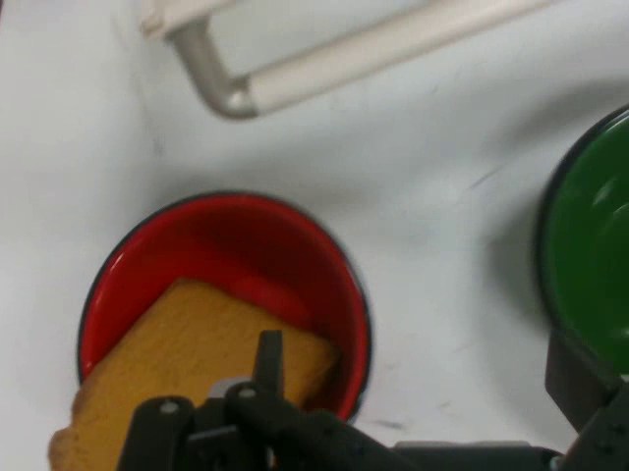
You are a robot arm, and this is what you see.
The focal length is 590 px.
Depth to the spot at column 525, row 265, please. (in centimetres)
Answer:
Roughly 35.2 cm.
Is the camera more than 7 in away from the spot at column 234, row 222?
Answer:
Yes.
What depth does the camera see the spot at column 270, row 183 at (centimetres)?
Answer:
Around 37.0 cm.
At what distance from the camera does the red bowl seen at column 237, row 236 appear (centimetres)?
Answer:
Looks like 33.2 cm.
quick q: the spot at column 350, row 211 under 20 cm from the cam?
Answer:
No.
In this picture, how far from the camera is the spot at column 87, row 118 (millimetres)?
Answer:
Approximately 385 mm.
